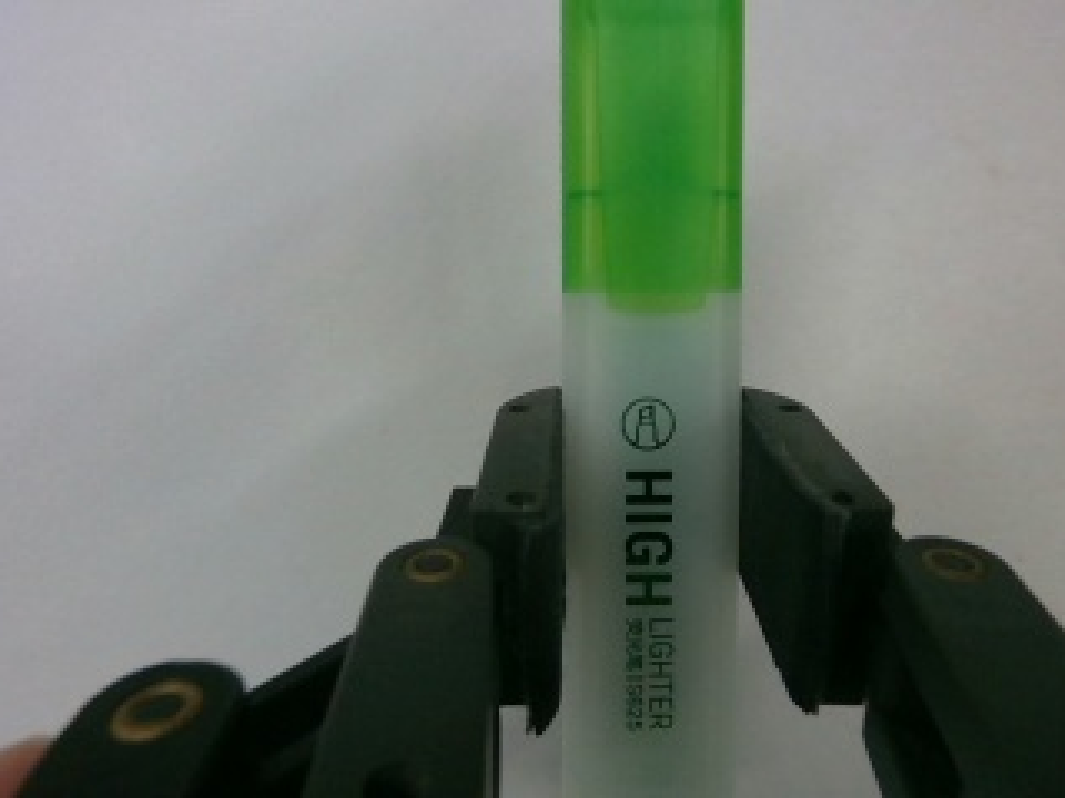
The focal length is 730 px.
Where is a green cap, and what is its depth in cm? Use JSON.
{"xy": [650, 48], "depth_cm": 8.0}
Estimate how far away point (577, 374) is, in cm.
8.7
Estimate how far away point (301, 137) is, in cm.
16.2
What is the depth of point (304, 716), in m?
0.07
